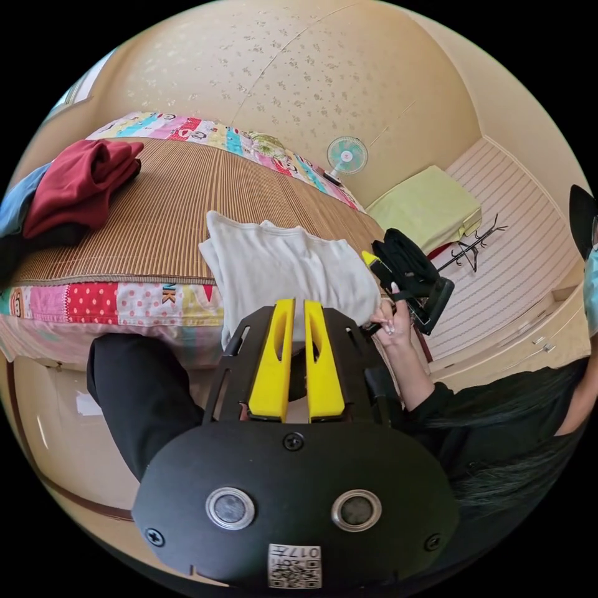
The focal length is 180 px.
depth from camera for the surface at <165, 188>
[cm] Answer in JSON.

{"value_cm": 34.5}

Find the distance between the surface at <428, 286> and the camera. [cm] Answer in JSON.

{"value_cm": 75.7}

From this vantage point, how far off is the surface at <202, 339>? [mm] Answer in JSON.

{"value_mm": 326}

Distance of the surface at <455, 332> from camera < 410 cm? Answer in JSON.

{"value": true}

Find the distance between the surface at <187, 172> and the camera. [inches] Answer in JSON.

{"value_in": 16.8}

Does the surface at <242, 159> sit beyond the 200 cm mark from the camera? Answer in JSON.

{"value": false}

